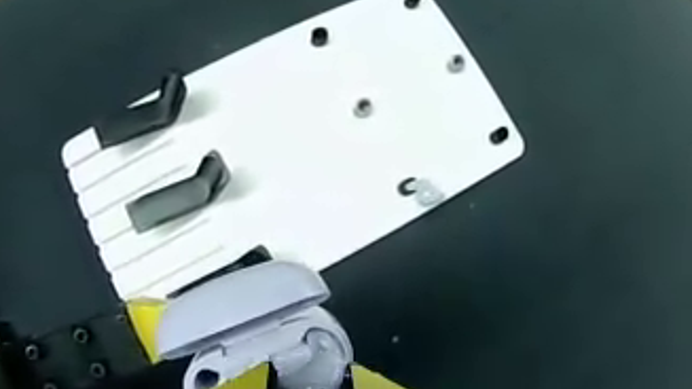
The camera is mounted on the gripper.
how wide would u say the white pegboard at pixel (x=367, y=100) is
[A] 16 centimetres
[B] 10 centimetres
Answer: A
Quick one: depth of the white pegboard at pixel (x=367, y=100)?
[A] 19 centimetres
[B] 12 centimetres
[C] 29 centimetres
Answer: C
